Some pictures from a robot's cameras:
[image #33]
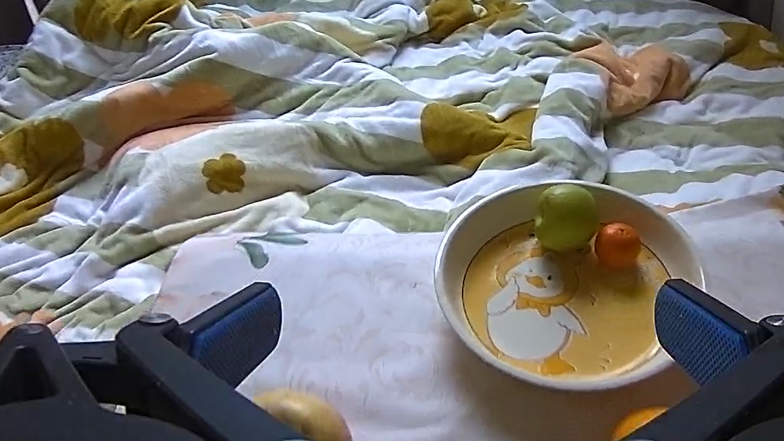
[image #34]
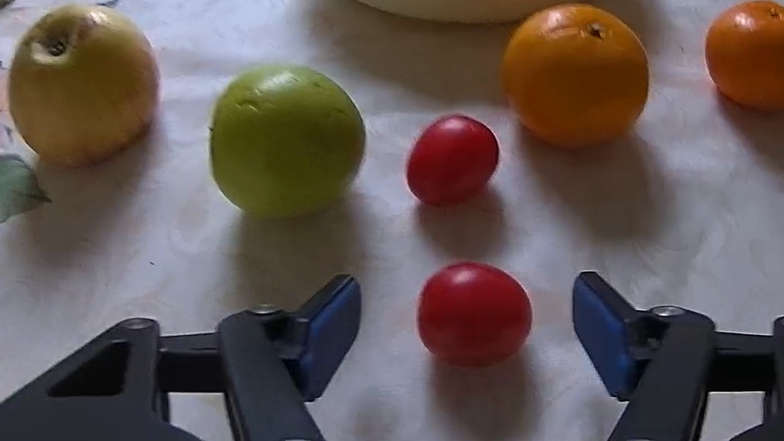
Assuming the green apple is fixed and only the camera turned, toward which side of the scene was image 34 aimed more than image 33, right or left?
right
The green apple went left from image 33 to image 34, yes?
yes
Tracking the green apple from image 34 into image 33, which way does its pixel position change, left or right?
right
